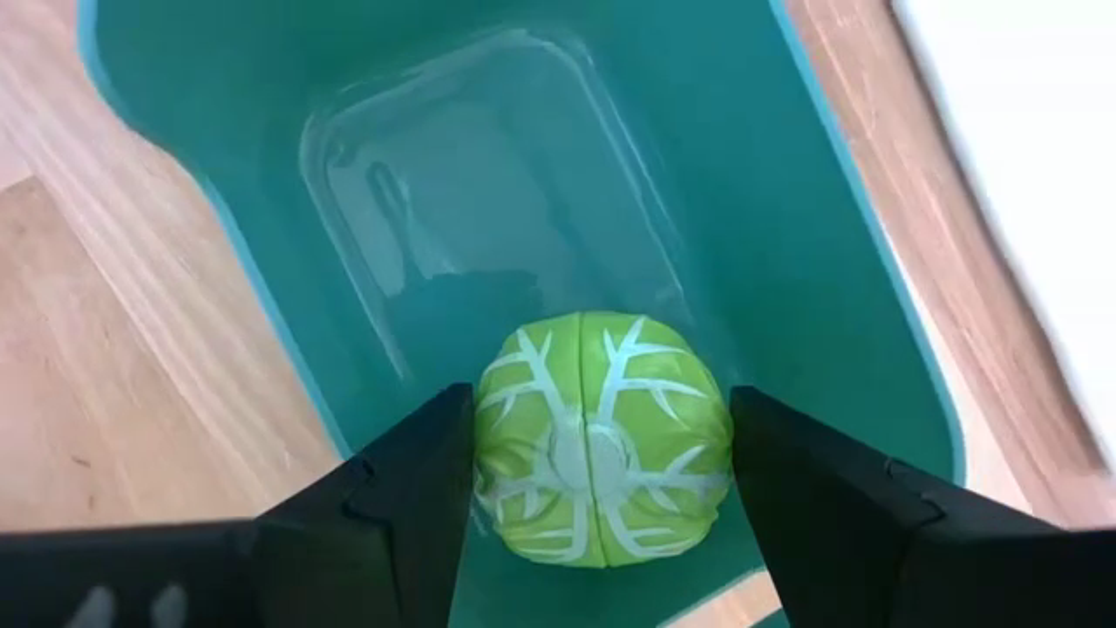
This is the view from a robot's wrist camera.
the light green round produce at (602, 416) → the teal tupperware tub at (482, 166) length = 8.0 centimeters.
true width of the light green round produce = 4.1 centimeters.
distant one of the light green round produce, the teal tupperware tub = The teal tupperware tub.
